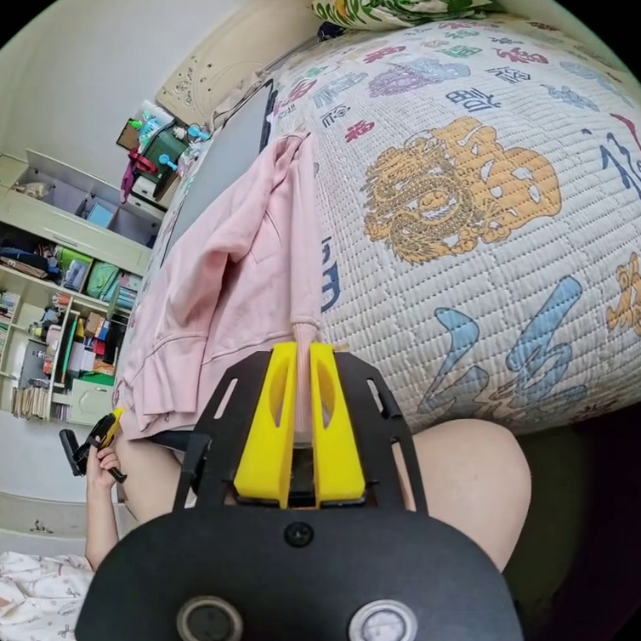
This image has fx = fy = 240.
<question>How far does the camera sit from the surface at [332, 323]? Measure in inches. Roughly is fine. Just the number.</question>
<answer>12</answer>
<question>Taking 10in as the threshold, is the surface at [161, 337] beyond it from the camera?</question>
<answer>yes</answer>
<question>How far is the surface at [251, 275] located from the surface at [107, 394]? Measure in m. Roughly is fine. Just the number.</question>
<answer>3.85</answer>
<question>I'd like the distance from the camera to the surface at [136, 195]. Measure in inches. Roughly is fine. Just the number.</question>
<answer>101</answer>
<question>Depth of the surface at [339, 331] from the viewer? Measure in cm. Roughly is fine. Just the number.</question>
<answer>29</answer>
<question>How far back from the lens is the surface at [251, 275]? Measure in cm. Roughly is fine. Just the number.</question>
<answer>38</answer>
